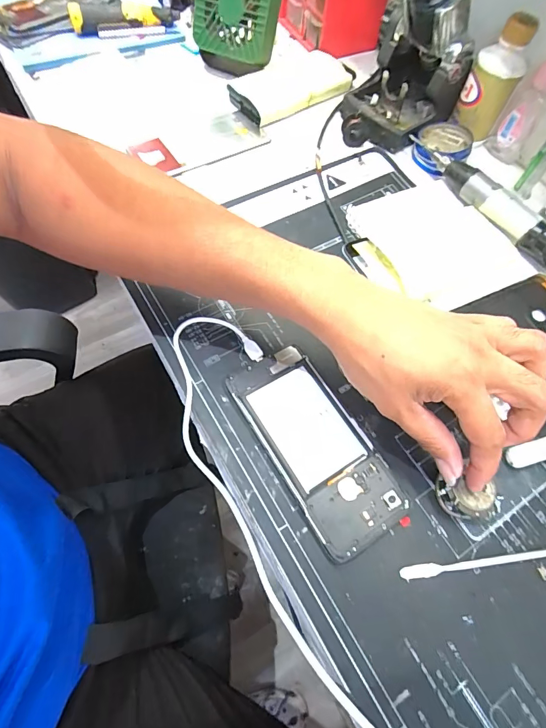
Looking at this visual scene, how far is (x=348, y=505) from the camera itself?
0.898 feet

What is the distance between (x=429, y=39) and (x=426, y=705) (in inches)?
22.73

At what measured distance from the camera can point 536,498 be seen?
11.33 inches

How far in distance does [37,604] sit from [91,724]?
7.09 inches

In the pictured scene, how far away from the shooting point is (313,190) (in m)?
0.419

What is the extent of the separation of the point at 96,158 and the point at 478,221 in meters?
0.355

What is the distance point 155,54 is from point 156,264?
1.466 ft

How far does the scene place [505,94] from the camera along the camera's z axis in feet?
1.341

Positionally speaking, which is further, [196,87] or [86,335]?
[86,335]

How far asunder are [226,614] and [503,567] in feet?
1.272

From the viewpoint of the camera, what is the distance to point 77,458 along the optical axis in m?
0.441

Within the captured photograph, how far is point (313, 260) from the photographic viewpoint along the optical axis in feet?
0.844

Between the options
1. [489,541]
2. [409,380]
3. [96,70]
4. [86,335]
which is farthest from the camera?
[86,335]

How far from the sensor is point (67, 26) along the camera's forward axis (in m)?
0.505

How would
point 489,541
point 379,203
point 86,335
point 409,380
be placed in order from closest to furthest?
point 409,380, point 489,541, point 379,203, point 86,335

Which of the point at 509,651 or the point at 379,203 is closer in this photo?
the point at 509,651

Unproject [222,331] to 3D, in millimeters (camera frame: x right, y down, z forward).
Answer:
(-45, -29, 338)

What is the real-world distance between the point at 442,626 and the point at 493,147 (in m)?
0.513

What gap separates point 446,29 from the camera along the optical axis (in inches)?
15.07

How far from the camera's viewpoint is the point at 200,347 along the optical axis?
33.1cm

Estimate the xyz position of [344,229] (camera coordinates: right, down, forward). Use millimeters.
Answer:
(74, -139, 395)

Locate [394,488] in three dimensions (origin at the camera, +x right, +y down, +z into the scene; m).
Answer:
(0.089, 0.091, 0.280)

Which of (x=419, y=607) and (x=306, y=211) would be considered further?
(x=306, y=211)
